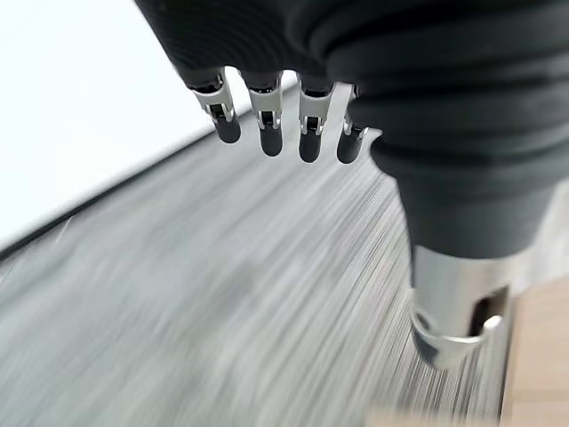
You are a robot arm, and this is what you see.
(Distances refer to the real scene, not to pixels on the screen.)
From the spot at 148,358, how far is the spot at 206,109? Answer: 59.5 centimetres
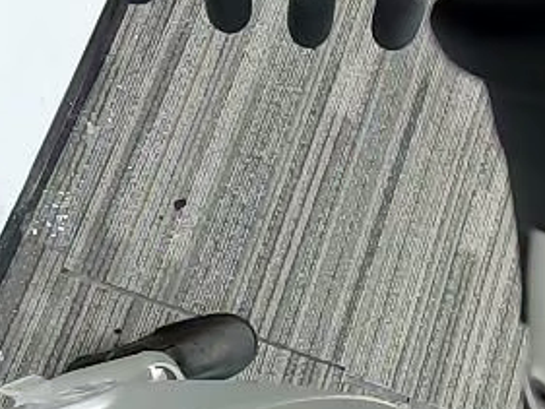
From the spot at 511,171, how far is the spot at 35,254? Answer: 58.3 centimetres
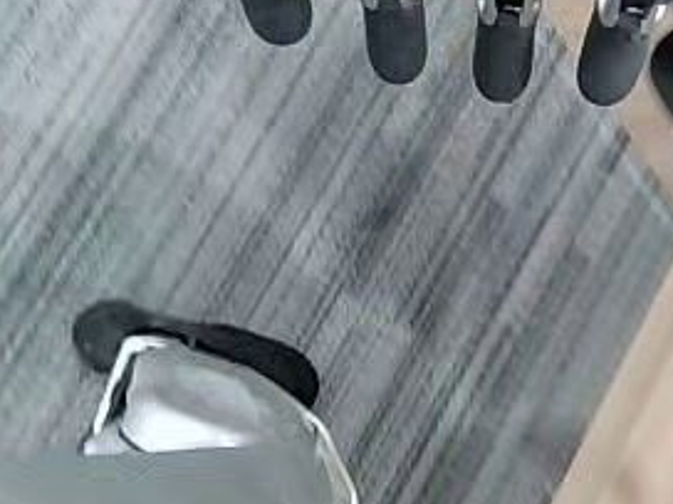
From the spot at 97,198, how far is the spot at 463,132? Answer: 29.7 centimetres
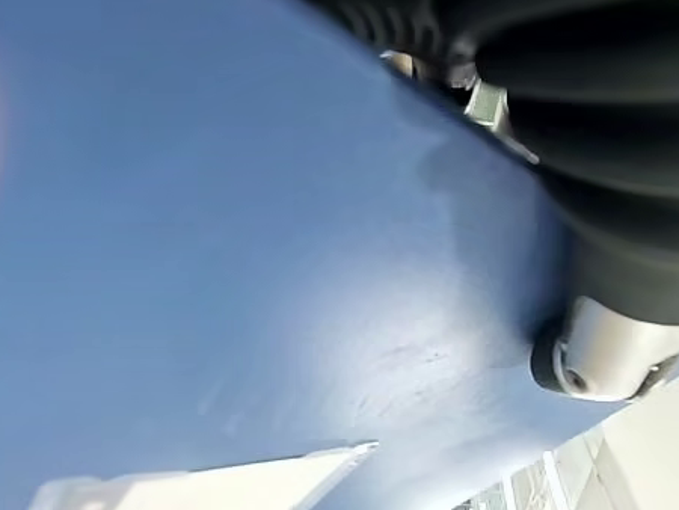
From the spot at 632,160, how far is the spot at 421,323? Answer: 4.7 centimetres
